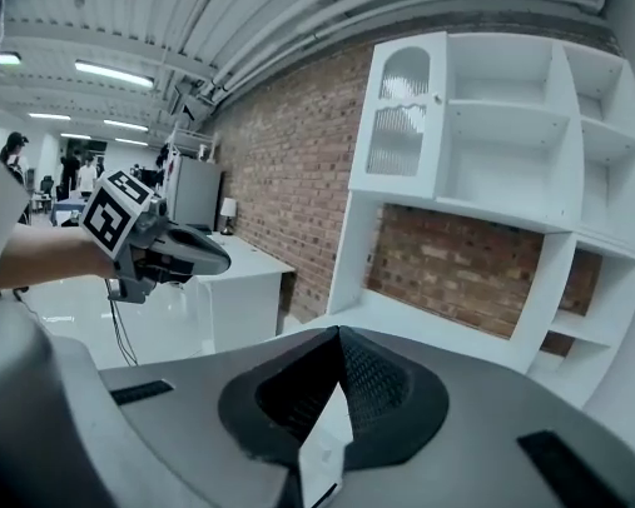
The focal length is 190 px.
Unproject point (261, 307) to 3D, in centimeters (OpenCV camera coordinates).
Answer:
(-36.4, 34.3, 120.1)

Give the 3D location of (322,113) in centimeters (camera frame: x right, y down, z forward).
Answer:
(1.1, -94.7, 108.1)

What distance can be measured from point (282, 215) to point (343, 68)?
1.157m

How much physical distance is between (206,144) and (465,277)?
10.336ft

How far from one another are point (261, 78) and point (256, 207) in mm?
1525

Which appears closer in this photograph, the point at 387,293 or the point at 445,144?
the point at 445,144

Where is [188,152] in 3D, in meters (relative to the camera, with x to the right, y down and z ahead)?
(-1.879, -1.392, 2.240)

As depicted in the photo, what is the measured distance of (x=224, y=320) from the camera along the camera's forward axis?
3.383 ft

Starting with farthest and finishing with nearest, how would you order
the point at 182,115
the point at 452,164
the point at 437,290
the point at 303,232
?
the point at 182,115 > the point at 303,232 > the point at 437,290 > the point at 452,164

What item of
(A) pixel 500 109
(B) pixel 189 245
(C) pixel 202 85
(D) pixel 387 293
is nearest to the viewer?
(B) pixel 189 245

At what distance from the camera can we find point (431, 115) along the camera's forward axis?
16.36 inches

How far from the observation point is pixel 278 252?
146.0 cm

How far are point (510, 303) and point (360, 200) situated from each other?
0.750 m

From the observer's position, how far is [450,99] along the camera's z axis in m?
0.397

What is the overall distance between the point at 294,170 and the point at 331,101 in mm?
541

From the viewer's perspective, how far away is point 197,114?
2.501 m

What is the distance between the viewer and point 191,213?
1.965 metres

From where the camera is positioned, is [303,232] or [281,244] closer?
[303,232]

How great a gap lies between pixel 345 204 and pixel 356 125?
1.548 ft

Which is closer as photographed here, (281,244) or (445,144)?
(445,144)

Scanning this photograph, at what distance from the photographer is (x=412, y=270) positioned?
2.631 feet

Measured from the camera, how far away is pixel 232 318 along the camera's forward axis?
1062 mm

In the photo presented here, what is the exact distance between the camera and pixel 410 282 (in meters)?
0.814
